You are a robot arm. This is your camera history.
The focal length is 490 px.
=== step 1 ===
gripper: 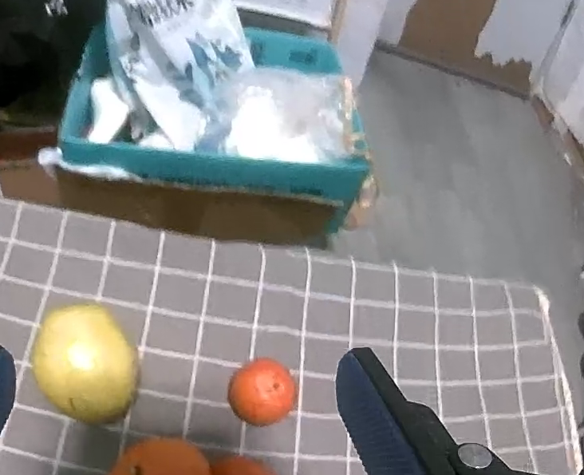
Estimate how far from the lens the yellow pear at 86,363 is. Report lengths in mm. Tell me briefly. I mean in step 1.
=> The distance from the camera to the yellow pear at 86,363 is 267mm.
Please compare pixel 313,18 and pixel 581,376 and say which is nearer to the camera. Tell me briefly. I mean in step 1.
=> Comparing how far pixel 313,18 and pixel 581,376 are from the camera, the nearer is pixel 313,18.
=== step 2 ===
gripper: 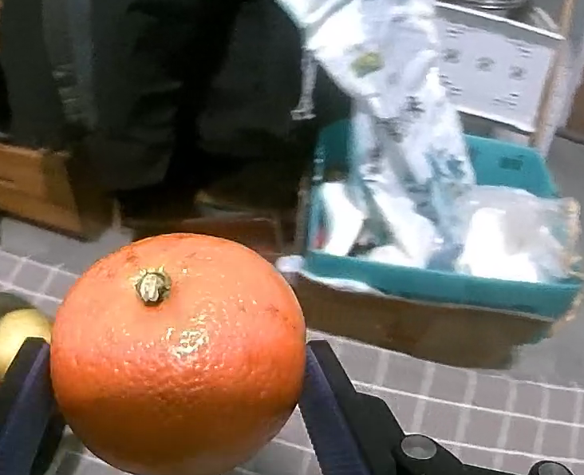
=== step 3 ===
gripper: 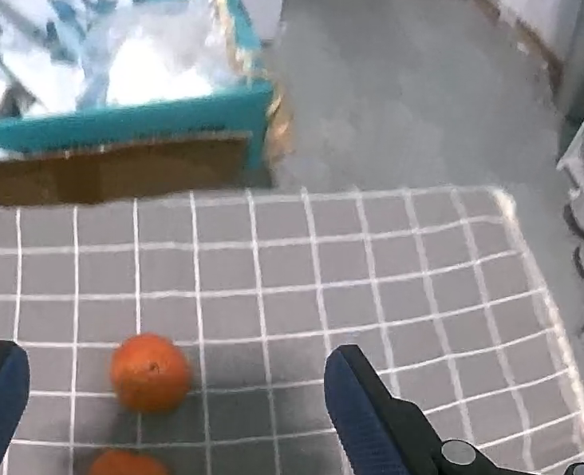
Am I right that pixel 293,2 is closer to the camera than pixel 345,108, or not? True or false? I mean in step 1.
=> false
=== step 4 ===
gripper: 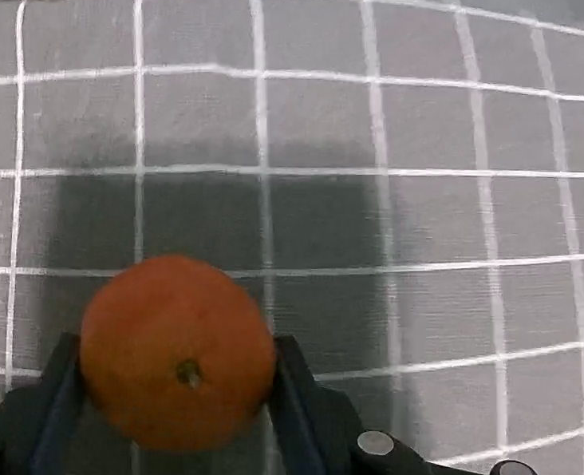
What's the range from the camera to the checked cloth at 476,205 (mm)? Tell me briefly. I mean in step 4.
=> Looking through the camera, the checked cloth at 476,205 is about 168mm away.
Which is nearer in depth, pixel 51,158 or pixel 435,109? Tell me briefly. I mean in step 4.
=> Measured from the camera, the closer of pixel 51,158 and pixel 435,109 is pixel 51,158.
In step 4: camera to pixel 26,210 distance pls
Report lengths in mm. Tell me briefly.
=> From where the picture was taken, pixel 26,210 is about 140mm away.
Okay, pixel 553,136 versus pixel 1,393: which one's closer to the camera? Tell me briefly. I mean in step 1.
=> From the camera's viewpoint, the closer of pixel 553,136 and pixel 1,393 is pixel 1,393.
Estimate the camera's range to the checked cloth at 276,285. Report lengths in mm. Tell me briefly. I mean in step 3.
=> Measured from the camera, the checked cloth at 276,285 is 330mm away.
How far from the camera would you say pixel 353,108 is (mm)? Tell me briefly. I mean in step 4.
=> Pixel 353,108 sits 163mm from the camera.
